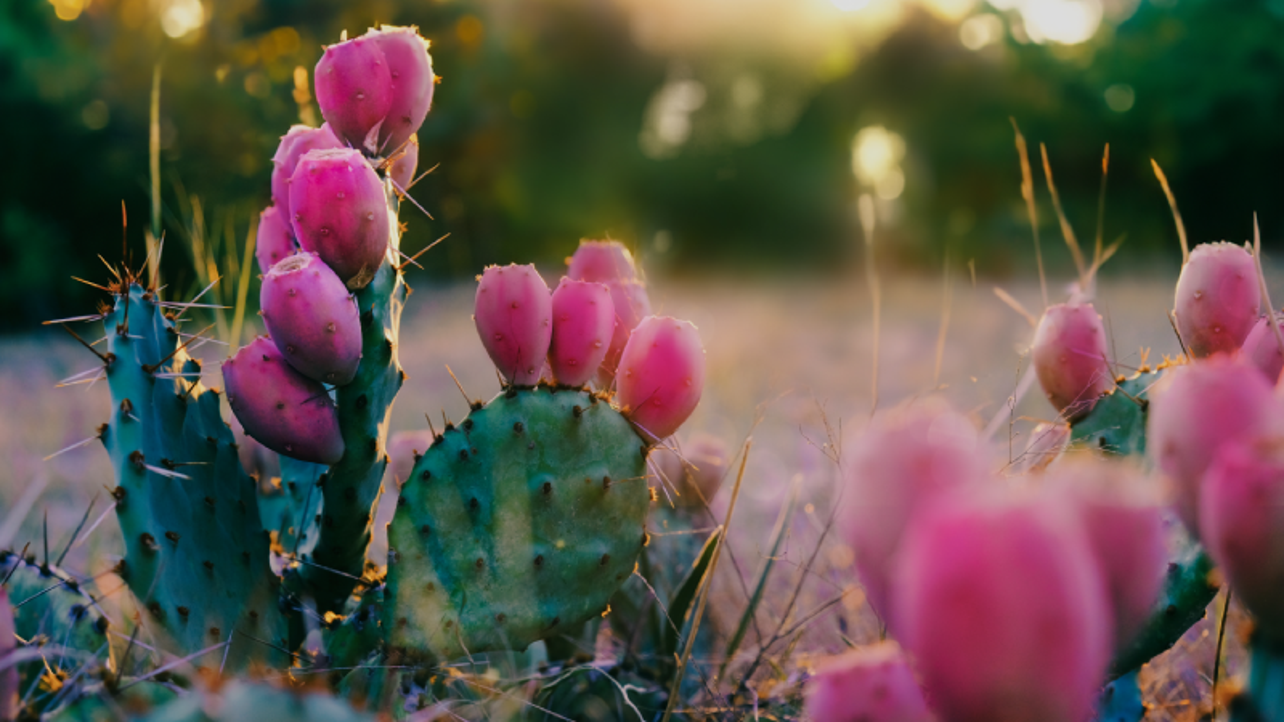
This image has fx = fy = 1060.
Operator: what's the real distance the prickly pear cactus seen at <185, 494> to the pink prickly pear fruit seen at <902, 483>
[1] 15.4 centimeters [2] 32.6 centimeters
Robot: [2]
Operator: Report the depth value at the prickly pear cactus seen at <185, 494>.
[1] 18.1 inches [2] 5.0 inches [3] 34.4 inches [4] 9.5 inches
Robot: [1]
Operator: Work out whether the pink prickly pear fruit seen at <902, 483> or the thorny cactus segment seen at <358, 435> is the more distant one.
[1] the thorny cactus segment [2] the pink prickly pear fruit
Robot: [1]
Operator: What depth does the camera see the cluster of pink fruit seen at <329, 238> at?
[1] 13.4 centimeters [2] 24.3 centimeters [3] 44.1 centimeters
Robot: [3]
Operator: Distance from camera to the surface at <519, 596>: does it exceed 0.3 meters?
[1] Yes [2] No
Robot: [1]
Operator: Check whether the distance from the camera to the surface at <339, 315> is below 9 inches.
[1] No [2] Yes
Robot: [1]
